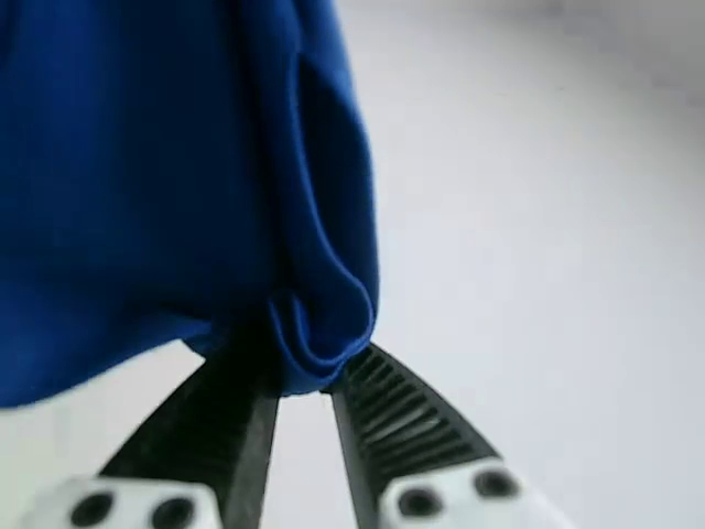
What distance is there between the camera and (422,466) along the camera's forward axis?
0.087 meters

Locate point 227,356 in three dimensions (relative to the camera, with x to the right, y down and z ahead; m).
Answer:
(-0.029, 0.023, 0.120)

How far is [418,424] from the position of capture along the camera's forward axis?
0.098m

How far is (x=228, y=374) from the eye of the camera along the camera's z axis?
11.2 cm

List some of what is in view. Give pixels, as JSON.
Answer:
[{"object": "shirt", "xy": [164, 164]}]

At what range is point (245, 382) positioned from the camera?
0.357 ft

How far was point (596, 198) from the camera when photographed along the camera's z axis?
0.544 m

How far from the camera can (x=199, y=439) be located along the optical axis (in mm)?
92

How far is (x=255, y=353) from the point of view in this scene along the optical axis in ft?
0.400

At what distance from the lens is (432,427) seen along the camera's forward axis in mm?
97

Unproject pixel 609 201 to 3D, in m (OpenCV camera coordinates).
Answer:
(0.283, -0.063, 0.542)
